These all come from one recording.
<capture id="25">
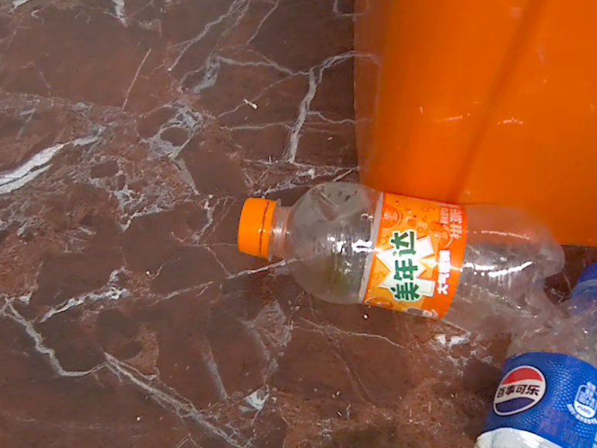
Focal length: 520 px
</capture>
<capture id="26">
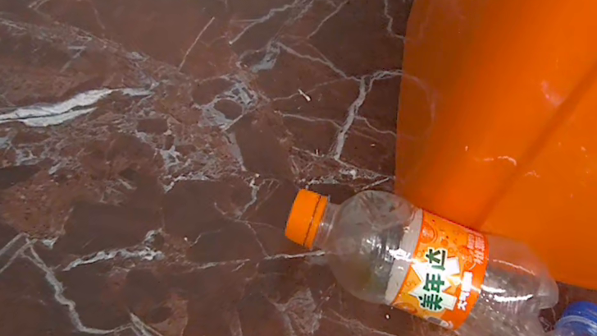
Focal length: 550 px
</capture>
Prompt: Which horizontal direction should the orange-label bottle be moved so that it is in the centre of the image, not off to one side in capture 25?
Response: Left.

